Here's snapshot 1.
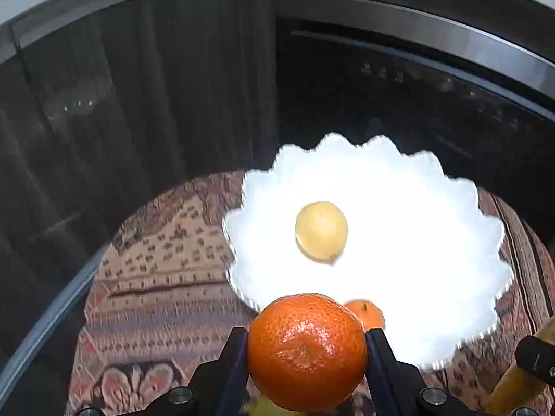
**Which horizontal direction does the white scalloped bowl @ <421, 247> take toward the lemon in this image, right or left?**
left

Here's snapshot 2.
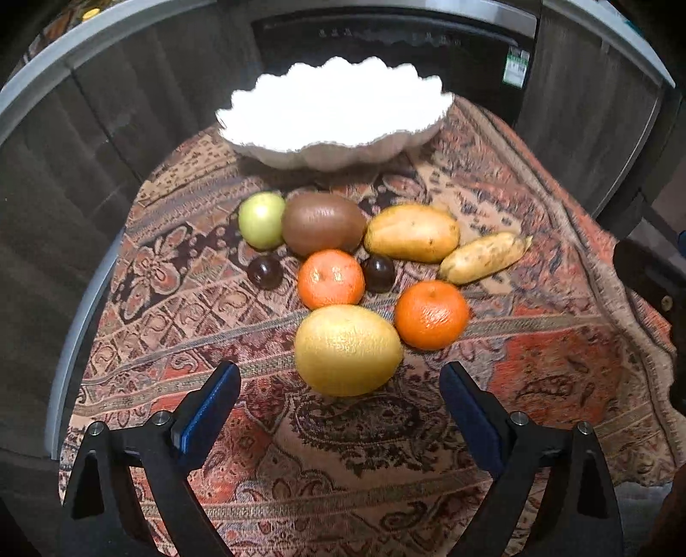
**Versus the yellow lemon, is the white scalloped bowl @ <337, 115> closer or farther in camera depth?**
farther

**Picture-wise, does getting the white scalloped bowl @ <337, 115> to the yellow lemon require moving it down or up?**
down

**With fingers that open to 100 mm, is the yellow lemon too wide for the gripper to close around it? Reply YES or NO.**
NO

